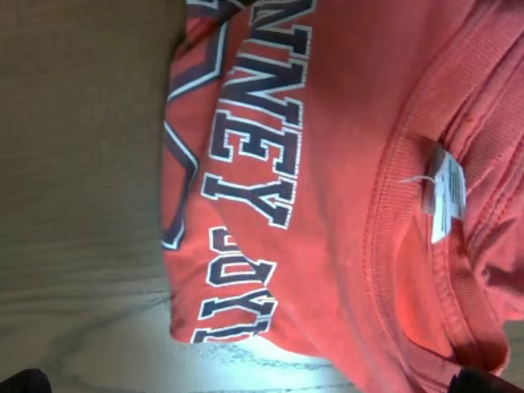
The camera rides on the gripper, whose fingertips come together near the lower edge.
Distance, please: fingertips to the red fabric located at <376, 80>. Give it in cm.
14.0

